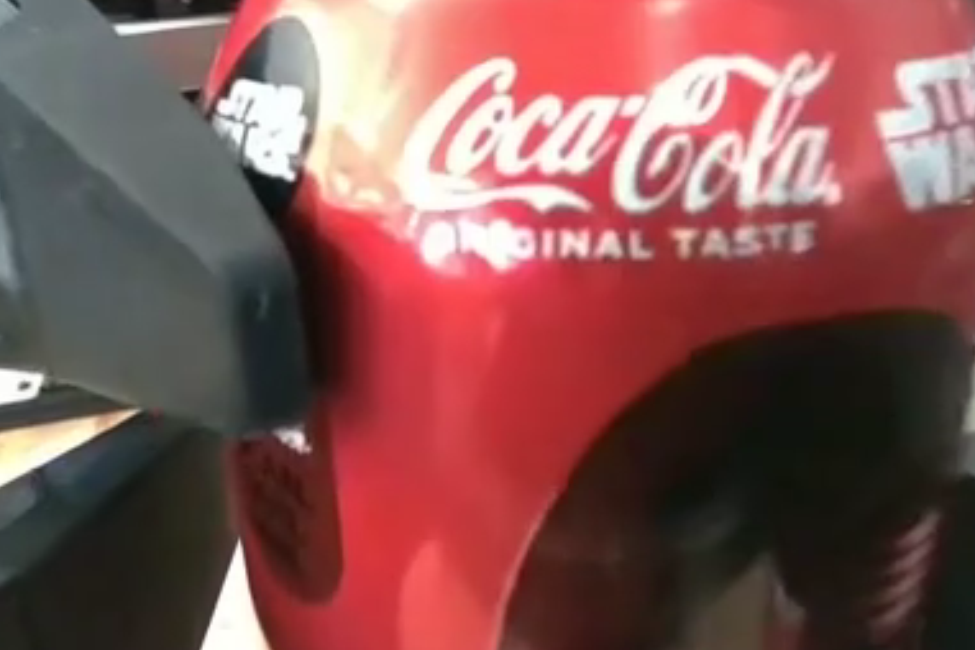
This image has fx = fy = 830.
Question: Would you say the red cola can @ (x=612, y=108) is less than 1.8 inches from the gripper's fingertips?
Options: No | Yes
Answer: No

